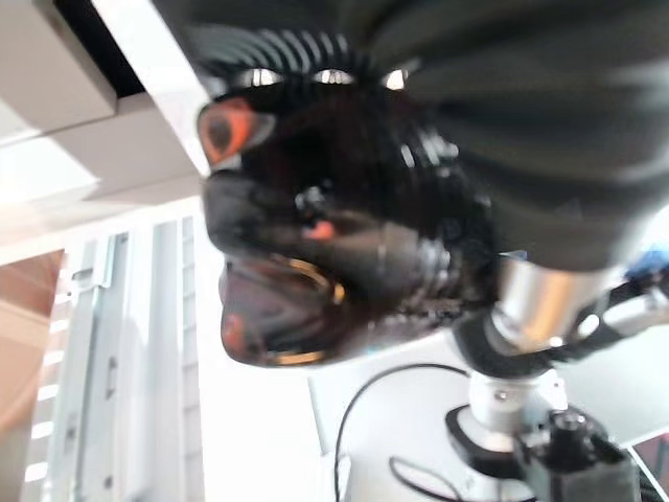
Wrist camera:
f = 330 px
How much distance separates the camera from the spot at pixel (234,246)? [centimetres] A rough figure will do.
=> 8 centimetres
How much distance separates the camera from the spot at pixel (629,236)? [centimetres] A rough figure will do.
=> 6 centimetres
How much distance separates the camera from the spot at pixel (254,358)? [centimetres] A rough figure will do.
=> 8 centimetres
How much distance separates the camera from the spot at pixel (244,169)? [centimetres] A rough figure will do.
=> 8 centimetres
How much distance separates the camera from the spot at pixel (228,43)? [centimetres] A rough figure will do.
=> 7 centimetres
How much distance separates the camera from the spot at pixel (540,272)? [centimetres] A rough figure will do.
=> 8 centimetres
